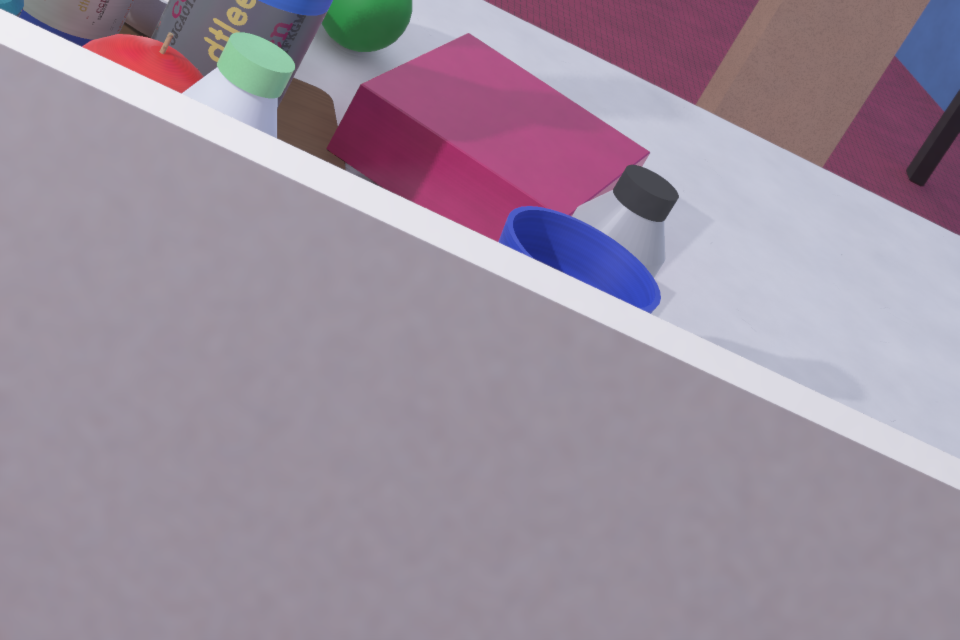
What depth does the camera see pixel (556, 194) at? Use a full sentence. The camera's distance to pixel (556, 194) comes out to 1.21 meters.
hey which is further back, pixel (693, 246) or pixel (930, 242)
Use a full sentence. Seen from the camera, of pixel (693, 246) and pixel (930, 242) the further one is pixel (930, 242).
I need the depth offset of pixel (583, 112) relative to pixel (581, 241), please. Use a full sentence. Relative to the camera, pixel (583, 112) is deeper than pixel (581, 241) by 0.23 meters.
Please determine how far apart the box at (479, 138) and pixel (693, 246) are. Use a full sentence. The distance separating the box at (479, 138) and pixel (693, 246) is roughly 0.21 meters.
please estimate depth for the box at (479, 138)
Use a full sentence. The distance between the lens and the box at (479, 138) is 1.22 meters.
Distance of pixel (583, 112) relative to pixel (575, 577)? Use a full sentence. The direct distance between pixel (575, 577) and pixel (583, 112) works out to 0.71 meters.
